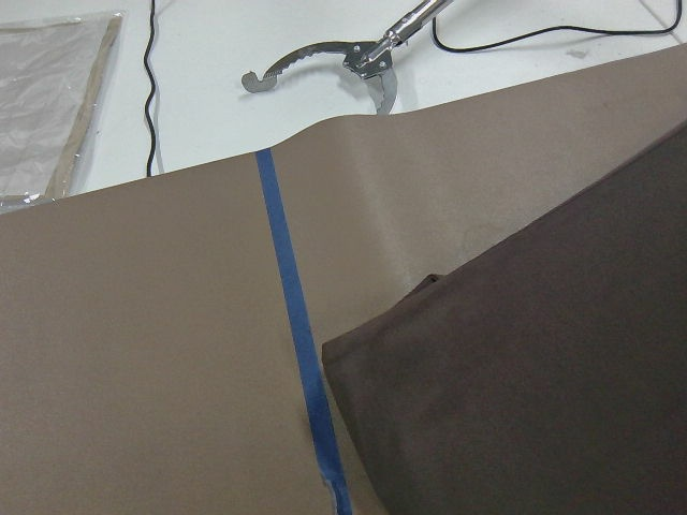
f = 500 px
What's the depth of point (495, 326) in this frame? 23.5 cm
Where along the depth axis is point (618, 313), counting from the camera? 23.2 cm
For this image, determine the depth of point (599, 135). 30.0 cm
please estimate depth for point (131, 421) 24.2 cm
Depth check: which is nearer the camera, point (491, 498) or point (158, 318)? point (491, 498)
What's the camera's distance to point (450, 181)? 29.4 cm
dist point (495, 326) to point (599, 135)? 14.9 cm
